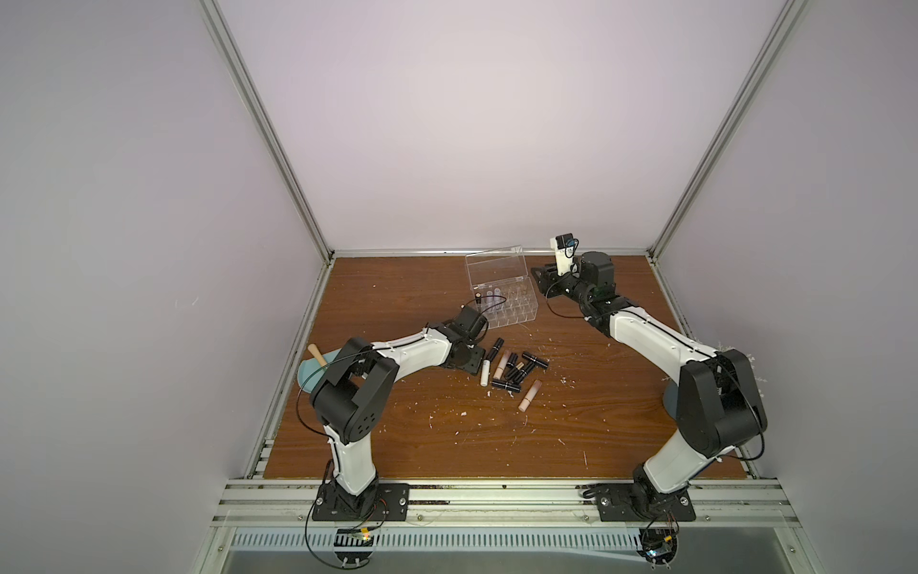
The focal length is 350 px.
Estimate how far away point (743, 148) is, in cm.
88.2
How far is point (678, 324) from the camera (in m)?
1.075
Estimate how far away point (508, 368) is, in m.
0.945
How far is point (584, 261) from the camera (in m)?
0.698
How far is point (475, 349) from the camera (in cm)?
87.1
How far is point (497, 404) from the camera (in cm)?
89.1
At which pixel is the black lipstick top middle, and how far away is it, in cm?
(499, 343), 98.7 cm
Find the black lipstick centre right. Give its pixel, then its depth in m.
(518, 379), 0.917 m
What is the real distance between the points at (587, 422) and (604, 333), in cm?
31.2
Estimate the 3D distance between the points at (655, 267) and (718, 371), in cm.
81.8
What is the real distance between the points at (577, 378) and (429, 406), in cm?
40.1
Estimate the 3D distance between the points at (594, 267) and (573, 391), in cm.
39.2
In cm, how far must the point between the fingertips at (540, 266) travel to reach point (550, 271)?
10.6
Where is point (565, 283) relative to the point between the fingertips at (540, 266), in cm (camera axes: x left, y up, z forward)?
-3.5, -4.6, -11.6
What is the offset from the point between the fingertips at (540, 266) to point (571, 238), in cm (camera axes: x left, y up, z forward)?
-4.6, 5.6, -11.8
